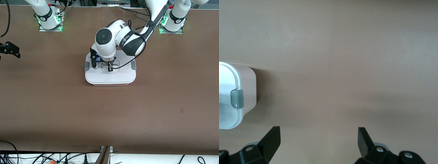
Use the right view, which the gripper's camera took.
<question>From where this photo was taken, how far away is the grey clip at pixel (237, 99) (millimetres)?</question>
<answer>433</answer>
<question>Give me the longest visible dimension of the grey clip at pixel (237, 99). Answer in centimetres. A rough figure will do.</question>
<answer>7</answer>
